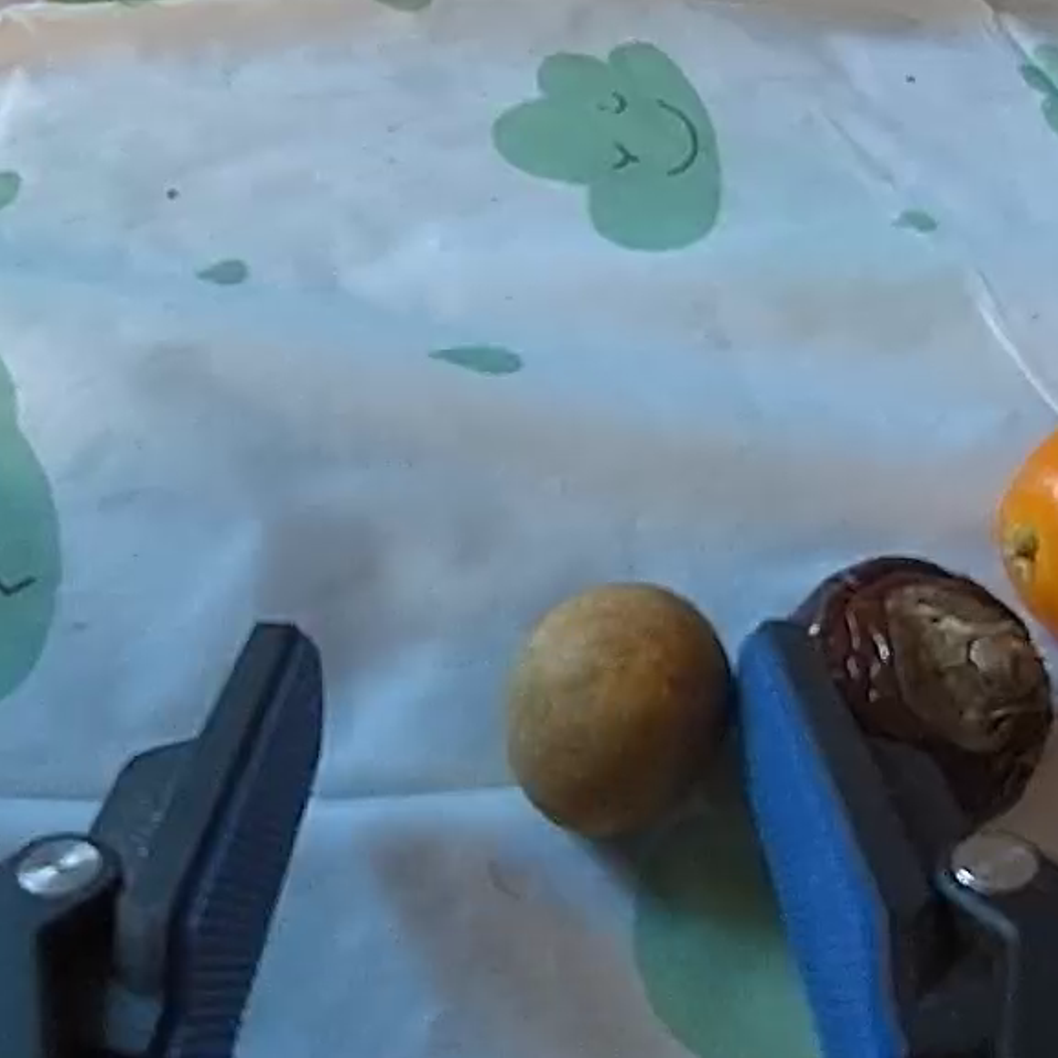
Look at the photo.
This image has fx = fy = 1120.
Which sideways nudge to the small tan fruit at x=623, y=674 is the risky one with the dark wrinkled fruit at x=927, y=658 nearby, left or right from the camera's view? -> right
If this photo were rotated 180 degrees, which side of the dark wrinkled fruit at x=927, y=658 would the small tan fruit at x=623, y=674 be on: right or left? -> right
